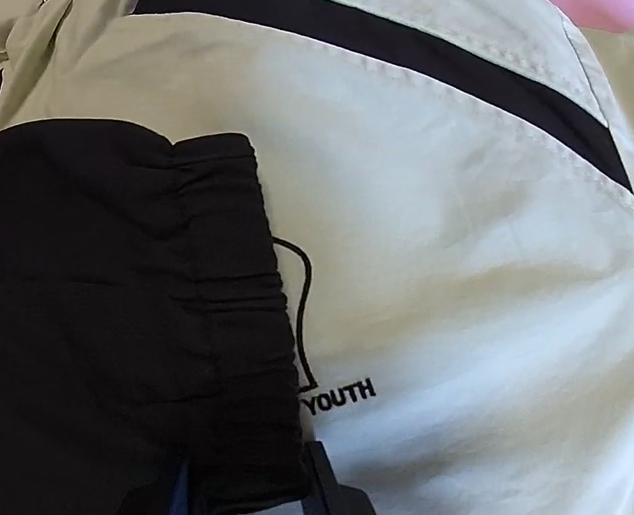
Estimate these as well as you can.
I'm wondering how far the point at (107,84) is from the point at (73,419). Report lengths in centimeters.
Answer:
Estimated: 13.3 cm.
Please tell me the depth of the point at (149,157) as seen from the camera. Report lengths in centimeters.
Answer:
I'd estimate 12.9 cm.
Estimate the camera's range to the point at (73,419). Report lengths in centimeters.
Answer:
It's about 10.6 cm away.
Check whether the distance from the camera to the point at (372,13) exceeds 30 cm. Yes or no?
Answer:
no
Find the distance between the point at (421,513) and the camera. Report lengths in centimeters.
Answer:
I'd estimate 10.7 cm.
what depth is the point at (43,501) at
Report lengths in centimeters.
Answer:
About 9.6 cm.
Can you tell how far the point at (107,84) is from the camera, in centimeters?
Answer:
14.9 cm.
Find the depth of the point at (420,50). Report lengths in centimeters.
Answer:
Looks like 15.4 cm.
